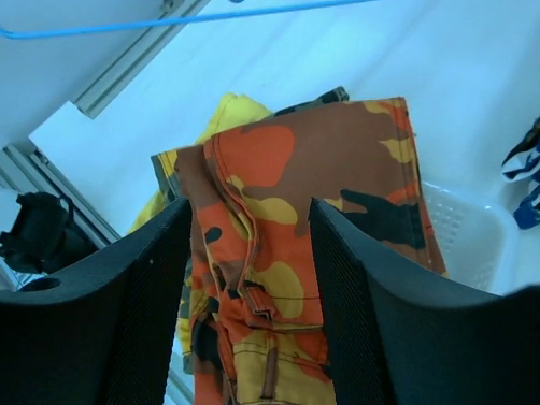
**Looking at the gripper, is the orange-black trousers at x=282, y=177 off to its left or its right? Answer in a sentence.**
The lateral correction needed for the orange-black trousers at x=282, y=177 is to the right.

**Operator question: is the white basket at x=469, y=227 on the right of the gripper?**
yep

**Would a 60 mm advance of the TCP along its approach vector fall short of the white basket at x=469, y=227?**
yep

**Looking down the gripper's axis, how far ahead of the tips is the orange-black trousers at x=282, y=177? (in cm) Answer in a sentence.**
The remaining forward travel before the fingers are even with the orange-black trousers at x=282, y=177 is 15.3 cm.

